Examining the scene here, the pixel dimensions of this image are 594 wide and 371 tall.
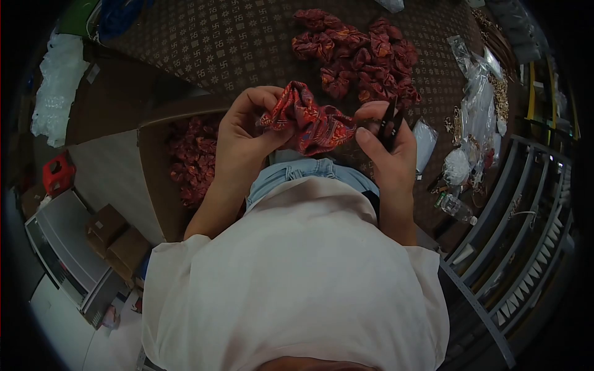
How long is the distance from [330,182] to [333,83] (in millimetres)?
269

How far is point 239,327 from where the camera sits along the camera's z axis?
12.4 cm

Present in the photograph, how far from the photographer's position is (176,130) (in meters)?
0.897

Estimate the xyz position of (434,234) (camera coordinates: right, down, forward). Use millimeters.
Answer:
(616, 214, 664)

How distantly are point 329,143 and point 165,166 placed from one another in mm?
1035

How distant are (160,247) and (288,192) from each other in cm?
22.4

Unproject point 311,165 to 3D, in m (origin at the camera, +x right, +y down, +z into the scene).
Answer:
(0.031, -0.043, 0.391)

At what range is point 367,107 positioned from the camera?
179mm

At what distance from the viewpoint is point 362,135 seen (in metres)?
0.179

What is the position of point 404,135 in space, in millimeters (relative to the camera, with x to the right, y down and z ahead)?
(118, -56, 177)

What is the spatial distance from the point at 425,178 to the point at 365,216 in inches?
16.68

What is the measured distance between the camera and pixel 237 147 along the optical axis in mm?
175

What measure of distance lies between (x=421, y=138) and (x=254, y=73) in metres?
0.508

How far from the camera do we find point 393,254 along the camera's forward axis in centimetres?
18.5

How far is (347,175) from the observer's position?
0.392 meters

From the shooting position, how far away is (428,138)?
1.556ft

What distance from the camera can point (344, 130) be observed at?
0.586ft
